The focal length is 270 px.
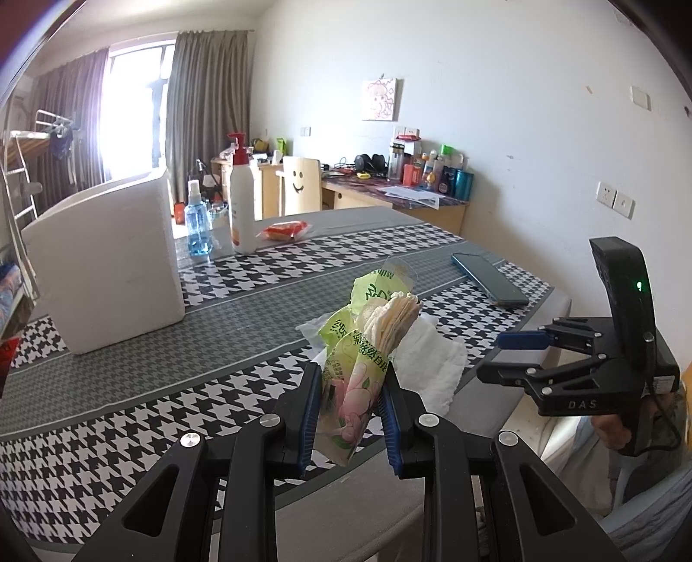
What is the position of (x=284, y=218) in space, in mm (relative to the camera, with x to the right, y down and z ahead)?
(-147, -190, 586)

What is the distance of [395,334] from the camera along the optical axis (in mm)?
105

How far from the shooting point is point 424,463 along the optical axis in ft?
0.207

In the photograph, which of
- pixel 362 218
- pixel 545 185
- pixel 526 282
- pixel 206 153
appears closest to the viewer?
pixel 526 282

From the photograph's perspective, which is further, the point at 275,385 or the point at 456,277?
the point at 456,277

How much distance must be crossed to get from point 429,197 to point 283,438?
1.106 m

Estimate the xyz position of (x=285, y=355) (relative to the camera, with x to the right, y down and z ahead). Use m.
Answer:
(-0.059, 0.051, 0.243)

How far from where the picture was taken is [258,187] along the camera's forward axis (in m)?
1.784

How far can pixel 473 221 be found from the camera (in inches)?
46.98

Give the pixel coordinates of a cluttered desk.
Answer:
(411, 194)

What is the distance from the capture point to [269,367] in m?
0.229

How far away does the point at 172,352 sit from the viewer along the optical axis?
0.733 feet

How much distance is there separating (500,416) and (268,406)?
202mm

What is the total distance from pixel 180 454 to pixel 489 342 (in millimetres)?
313

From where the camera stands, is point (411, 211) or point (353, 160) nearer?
point (411, 211)

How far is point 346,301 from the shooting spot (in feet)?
1.074

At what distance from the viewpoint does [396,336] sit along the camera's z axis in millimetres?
106

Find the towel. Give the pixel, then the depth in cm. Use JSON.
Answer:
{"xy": [432, 367], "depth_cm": 23.7}

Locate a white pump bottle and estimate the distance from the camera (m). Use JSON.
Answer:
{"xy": [241, 207], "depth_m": 0.376}

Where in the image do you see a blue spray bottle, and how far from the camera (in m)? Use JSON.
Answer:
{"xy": [198, 225], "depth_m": 0.382}

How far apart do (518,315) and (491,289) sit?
59mm

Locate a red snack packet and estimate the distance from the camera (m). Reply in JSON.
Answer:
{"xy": [285, 230], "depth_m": 0.462}

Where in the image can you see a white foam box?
[104, 263]
